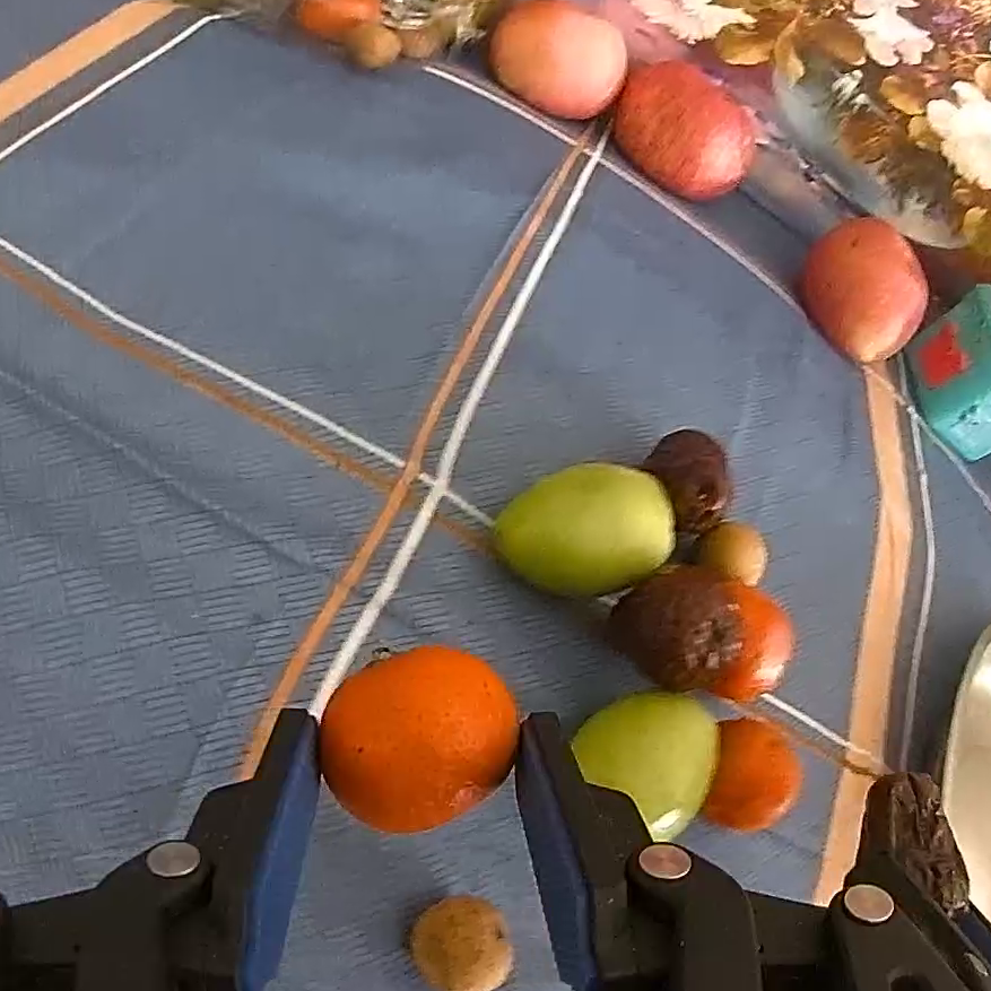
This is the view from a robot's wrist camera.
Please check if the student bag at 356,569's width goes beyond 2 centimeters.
no student bag in this image
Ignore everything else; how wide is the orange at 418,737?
about 3 centimeters
